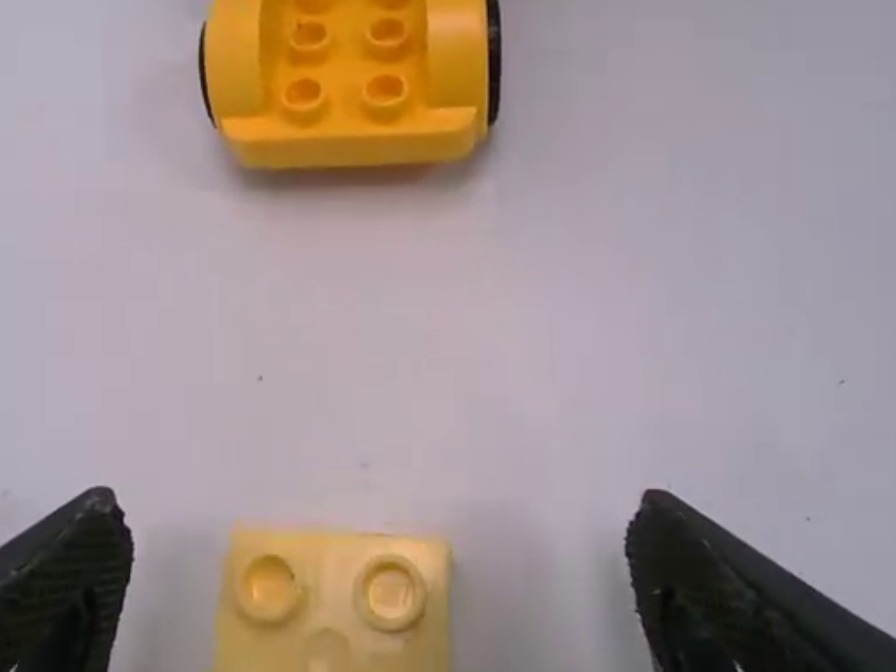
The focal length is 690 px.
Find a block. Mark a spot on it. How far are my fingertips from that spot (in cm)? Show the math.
Where the fingertips would meet: at (374, 528), depth: about 9.5 cm
Block: at (330, 625), depth: about 9.1 cm
Ahead = object depth - fingertip depth = 9.1 - 9.5 = -0.4 cm
Right of the fingertips: about -0.6 cm
Down from the fingertips: about 1.2 cm
Distance = sqrt(ahead^2 + right^2 + down^2) = sqrt((-0.4)^2 + (-0.6)^2 + 1.2^2) = 1.4 cm
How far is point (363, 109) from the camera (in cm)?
13.3
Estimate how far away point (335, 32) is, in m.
0.144
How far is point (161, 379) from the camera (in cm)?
13.4
